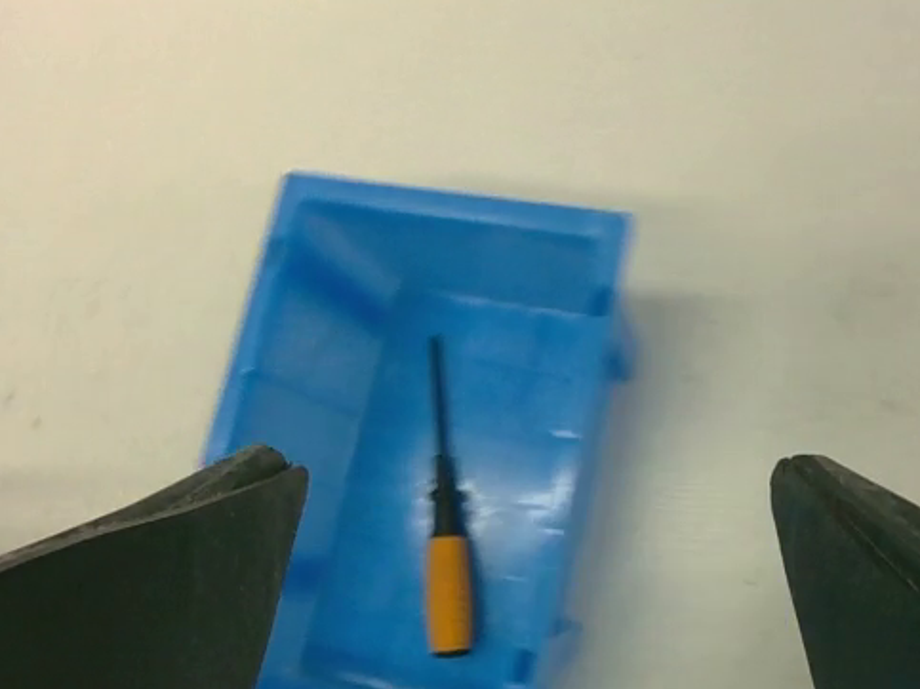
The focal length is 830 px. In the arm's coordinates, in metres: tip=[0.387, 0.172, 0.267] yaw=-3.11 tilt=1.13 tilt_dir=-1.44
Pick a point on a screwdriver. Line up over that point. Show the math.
Screwdriver: pixel (446, 545)
Where the gripper would land: (651, 537)
Error right in the image ≈ -0.095 m
Error up in the image ≈ -0.004 m
Image right, in the arm's axes = (cos(yaw), sin(yaw)) = (cos(-3.11), sin(-3.11)) = (-1.000, -0.032)
Image up, in the arm's axes = (-sin(yaw), cos(yaw)) = (0.032, -1.000)
Move = error right * image right + error up * image up = -0.095 * (-1.000, -0.032) + (-0.004) * (0.032, -1.000) = (0.095, 0.007) m
Goal = tip + move = (0.387, 0.172) + (0.095, 0.007) = (0.482, 0.179) m
Distance to move = sqrt(0.095^2 + 0.007^2) = 0.095 m
Lined up to begin with (within 0.02 m)? 0.095 >= 0.02, so no
